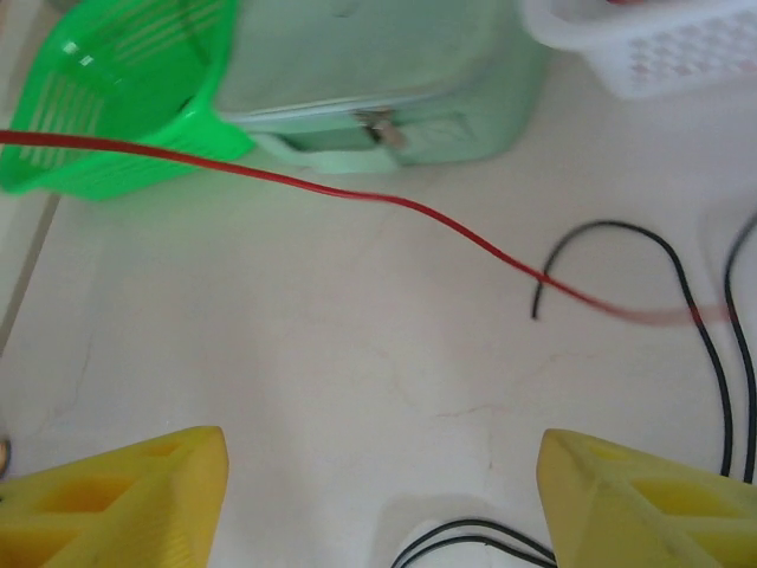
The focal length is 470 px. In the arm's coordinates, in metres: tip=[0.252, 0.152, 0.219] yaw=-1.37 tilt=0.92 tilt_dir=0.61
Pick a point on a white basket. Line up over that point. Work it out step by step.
White basket: pixel (653, 47)
Where the gripper would land: (550, 453)
Offset right in the picture ~ 0.085 m
Offset up in the picture ~ 0.193 m
Picture right, in the arm's axes = (cos(yaw), sin(yaw)) = (cos(-1.37), sin(-1.37)) = (0.199, -0.980)
Picture up, in the arm's axes = (-sin(yaw), cos(yaw)) = (0.980, 0.199)
Move = offset right * picture right + offset up * picture up = 0.085 * (0.199, -0.980) + 0.193 * (0.980, 0.199) = (0.206, -0.045) m
Target = tip + move = (0.252, 0.152) + (0.206, -0.045) = (0.458, 0.107) m
Length of the move = sqrt(0.206**2 + (-0.045)**2) = 0.211 m
Already lined up (within 0.02 m)? 0.211 >= 0.02, so no
